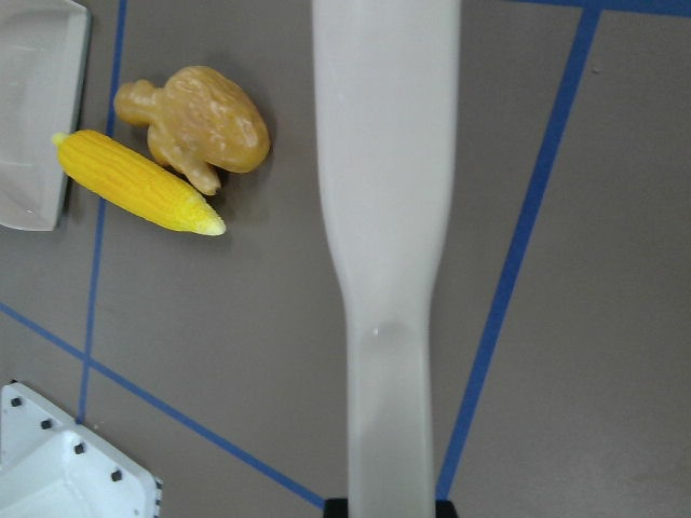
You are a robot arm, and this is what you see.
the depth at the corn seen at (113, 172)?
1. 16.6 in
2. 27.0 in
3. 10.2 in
1
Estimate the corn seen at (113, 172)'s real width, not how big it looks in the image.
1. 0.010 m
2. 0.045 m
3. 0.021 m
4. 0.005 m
2
